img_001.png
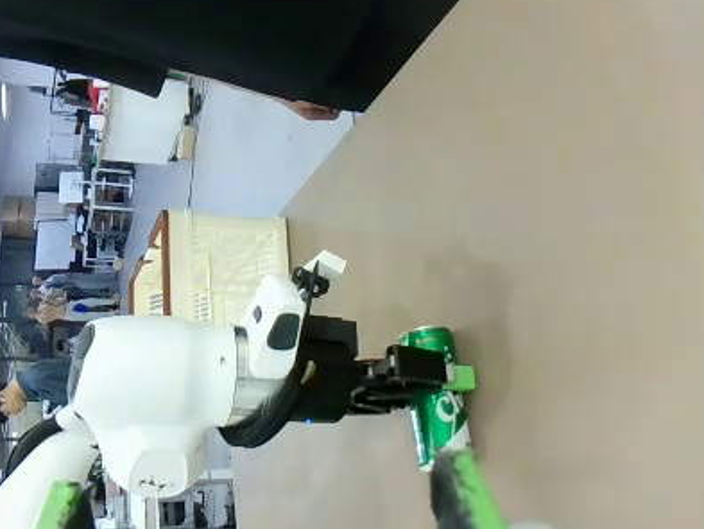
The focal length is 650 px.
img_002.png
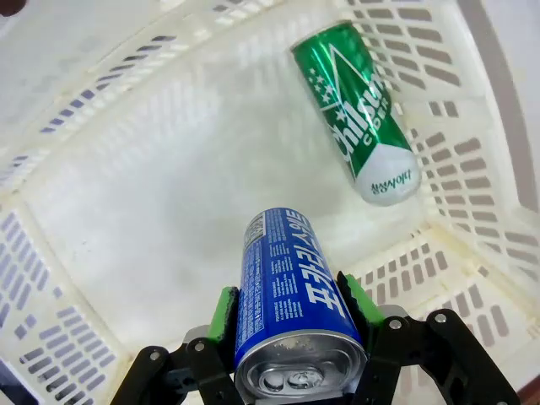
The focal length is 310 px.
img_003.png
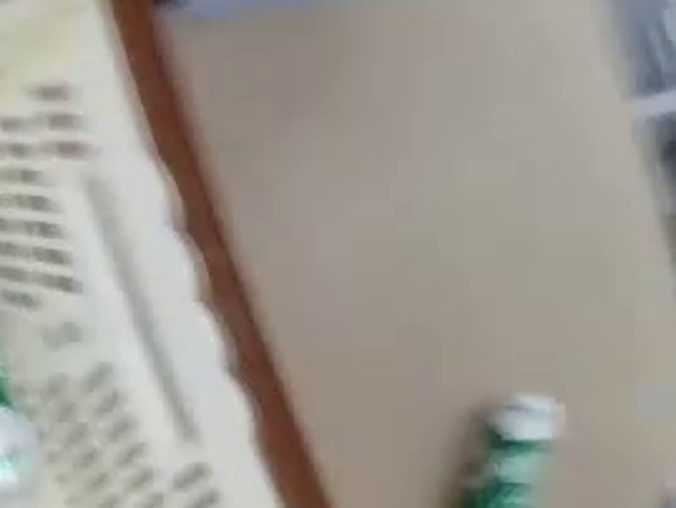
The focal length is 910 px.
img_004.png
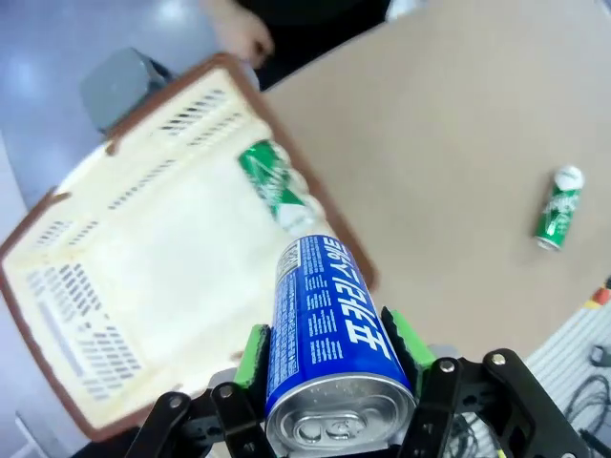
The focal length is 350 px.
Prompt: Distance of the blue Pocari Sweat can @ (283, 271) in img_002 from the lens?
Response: Roughly 0.13 m.

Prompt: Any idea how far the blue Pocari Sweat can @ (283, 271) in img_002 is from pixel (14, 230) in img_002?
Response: Roughly 0.29 m.

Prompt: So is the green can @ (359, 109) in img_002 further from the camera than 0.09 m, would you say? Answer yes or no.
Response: Yes.

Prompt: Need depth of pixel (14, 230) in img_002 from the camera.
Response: Roughly 0.23 m.

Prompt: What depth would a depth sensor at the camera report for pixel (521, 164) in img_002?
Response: Roughly 0.11 m.

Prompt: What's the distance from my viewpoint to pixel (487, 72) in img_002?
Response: Roughly 0.10 m.

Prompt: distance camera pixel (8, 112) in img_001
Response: Roughly 4.86 m.

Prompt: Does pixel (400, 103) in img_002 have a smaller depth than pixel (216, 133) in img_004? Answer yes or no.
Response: Yes.

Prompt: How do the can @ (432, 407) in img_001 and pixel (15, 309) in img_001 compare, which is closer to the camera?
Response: The can @ (432, 407) in img_001.

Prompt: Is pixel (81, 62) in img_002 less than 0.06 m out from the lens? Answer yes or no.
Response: No.

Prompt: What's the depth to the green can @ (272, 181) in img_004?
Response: Roughly 0.43 m.

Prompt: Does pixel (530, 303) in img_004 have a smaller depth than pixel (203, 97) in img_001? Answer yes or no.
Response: Yes.

